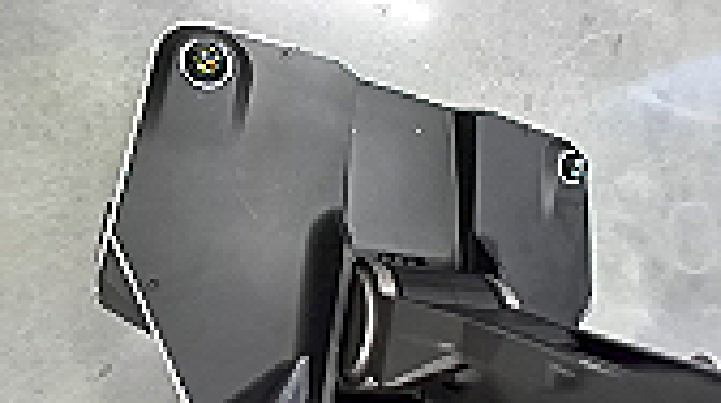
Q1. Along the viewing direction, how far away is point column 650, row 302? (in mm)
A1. 1137 millimetres

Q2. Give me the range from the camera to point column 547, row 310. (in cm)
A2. 56.2 centimetres

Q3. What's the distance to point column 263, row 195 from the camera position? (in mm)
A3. 421 millimetres

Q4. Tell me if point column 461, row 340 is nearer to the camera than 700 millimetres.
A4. Yes

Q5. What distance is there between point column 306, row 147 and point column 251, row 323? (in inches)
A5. 7.9 inches

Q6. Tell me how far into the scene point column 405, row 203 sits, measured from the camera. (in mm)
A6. 529 millimetres

